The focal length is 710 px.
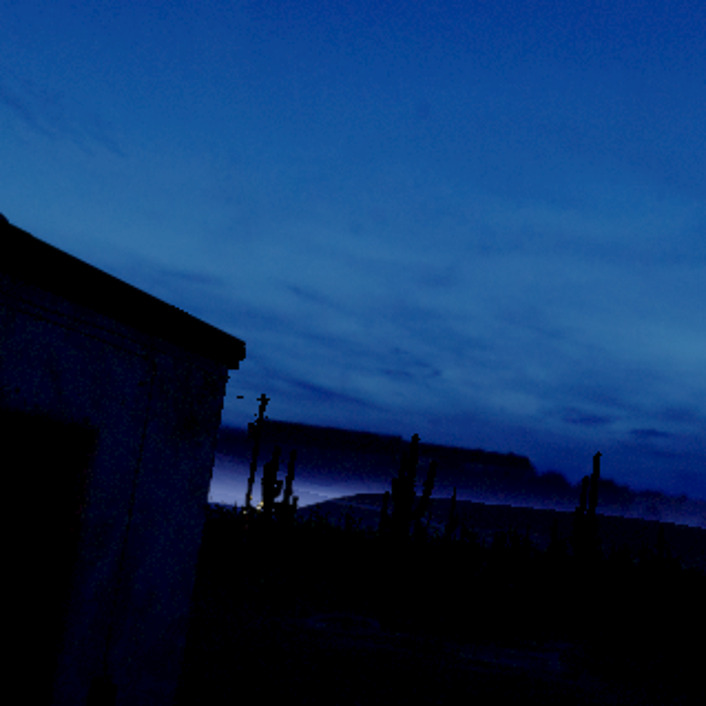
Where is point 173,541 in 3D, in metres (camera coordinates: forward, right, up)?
(6.02, -1.47, -1.57)

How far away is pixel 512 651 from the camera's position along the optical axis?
754 inches

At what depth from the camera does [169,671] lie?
5.98m

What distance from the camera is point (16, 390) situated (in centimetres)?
470

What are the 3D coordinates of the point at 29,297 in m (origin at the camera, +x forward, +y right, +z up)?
(4.79, -1.94, 0.31)

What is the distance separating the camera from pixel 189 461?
619 centimetres

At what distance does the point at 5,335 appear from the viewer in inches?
182

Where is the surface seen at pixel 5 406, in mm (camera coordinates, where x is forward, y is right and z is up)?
(4627, -2055, -342)

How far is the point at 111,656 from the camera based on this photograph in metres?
5.39

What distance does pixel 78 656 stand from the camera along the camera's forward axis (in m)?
5.11

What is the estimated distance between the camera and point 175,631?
6056 mm

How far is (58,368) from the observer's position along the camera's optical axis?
498 cm
